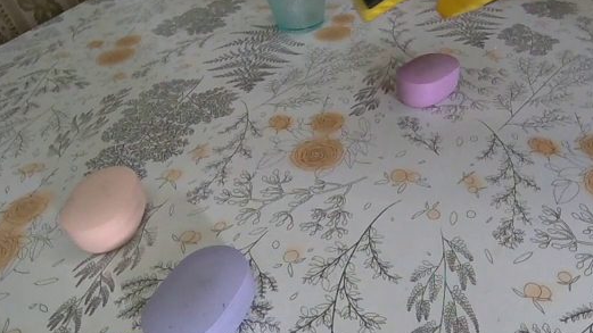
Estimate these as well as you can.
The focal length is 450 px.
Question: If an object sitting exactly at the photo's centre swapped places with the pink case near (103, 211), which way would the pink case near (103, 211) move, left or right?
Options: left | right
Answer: right

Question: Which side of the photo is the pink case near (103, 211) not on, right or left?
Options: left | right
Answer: right

